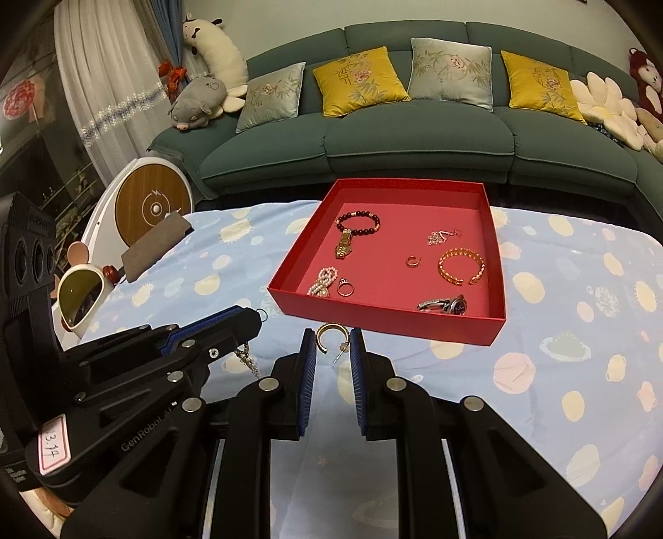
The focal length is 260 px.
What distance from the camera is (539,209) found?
837 mm

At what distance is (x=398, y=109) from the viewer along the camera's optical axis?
881 mm

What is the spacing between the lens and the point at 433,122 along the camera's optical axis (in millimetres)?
756

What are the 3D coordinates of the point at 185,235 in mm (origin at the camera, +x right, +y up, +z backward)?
(-338, 78, -520)

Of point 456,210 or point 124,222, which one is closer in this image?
point 456,210

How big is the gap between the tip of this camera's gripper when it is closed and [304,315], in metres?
0.160

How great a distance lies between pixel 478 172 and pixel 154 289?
1032 mm

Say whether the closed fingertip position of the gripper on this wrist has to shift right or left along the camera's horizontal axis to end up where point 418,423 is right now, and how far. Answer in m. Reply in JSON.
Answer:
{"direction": "right", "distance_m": 0.023}

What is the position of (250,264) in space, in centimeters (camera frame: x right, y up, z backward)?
(-12.6, 0.8, -38.4)

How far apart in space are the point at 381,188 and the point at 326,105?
3.097ft

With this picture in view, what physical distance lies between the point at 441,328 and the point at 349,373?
97mm

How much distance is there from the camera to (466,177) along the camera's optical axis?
0.805 metres

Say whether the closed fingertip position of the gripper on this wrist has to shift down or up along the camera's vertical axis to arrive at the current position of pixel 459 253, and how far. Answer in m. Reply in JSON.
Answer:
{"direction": "up", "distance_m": 0.057}

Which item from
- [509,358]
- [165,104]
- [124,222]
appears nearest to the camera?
[509,358]

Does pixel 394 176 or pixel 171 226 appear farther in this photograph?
pixel 394 176

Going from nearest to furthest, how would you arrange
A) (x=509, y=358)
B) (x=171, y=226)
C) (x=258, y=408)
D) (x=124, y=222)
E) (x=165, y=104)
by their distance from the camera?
1. (x=258, y=408)
2. (x=509, y=358)
3. (x=171, y=226)
4. (x=124, y=222)
5. (x=165, y=104)

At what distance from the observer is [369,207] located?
41.6 centimetres

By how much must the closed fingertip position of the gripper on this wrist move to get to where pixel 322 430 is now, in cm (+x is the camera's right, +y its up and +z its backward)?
(-0.9, -10.9, -6.8)

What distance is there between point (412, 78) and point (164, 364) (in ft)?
4.518

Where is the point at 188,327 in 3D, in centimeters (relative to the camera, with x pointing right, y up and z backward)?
(-7.9, -3.2, -12.2)

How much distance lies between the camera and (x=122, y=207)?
818 millimetres

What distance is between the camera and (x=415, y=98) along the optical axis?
97.3 centimetres

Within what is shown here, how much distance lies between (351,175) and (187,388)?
982mm

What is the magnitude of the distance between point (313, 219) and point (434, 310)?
0.197m

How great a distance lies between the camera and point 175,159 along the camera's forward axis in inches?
43.75

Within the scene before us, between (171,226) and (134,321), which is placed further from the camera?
(171,226)

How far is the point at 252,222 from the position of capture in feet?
1.517
